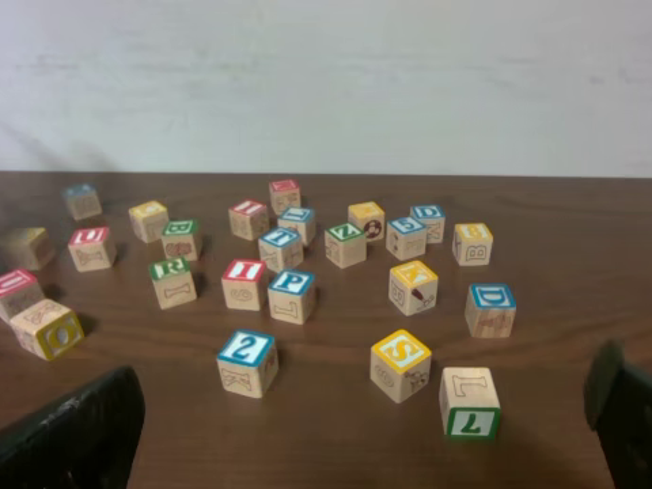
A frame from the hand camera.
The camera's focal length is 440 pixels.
**How much distance separates the camera from the spot at (95, 48)?**
Approx. 22.0 inches.

**I'd like the distance from the camera to the spot at (616, 128).**
Approx. 21.4 inches.

**Give me the difference in range between the spot at (181, 99) and the spot at (18, 395), the first being farther.**
Approx. 10.6 inches.

**Tell me which of the spot at (170, 160) and the spot at (603, 332) is more distant from the lens.**
The spot at (170, 160).

**Say the depth of the spot at (467, 55).**
Approx. 20.3 inches.

